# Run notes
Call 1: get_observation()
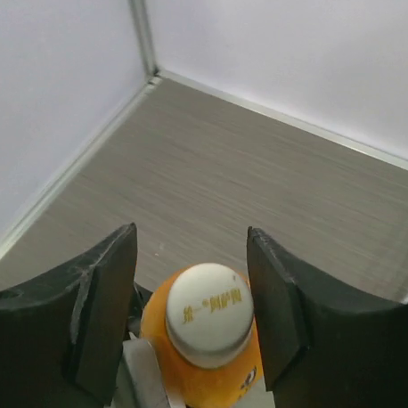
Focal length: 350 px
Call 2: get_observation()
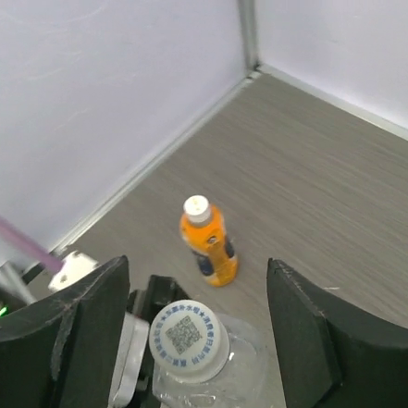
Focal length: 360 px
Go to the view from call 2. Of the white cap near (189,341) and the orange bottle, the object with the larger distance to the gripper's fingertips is the orange bottle.
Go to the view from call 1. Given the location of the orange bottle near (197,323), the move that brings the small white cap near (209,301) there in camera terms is 0.004 m left, 0.006 m down and 0.003 m back.
